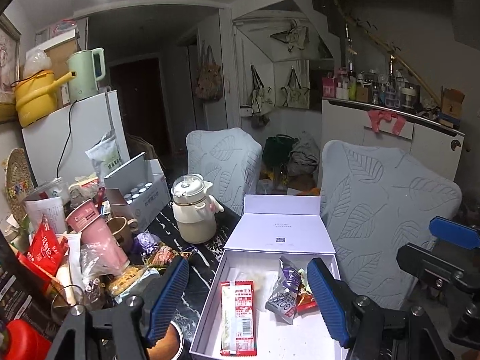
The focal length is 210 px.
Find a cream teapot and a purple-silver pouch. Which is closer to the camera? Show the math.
Cream teapot: pixel (196, 213), depth ≈ 45.1 cm
Purple-silver pouch: pixel (285, 293), depth ≈ 31.6 cm
Depths: 31.6 < 45.1
Answer: purple-silver pouch
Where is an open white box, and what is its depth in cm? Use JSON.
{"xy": [213, 300], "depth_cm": 32.9}
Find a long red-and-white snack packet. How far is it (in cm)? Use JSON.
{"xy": [237, 317], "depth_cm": 30.6}
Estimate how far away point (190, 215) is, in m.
0.450
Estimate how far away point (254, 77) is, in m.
1.799
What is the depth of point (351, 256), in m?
0.543
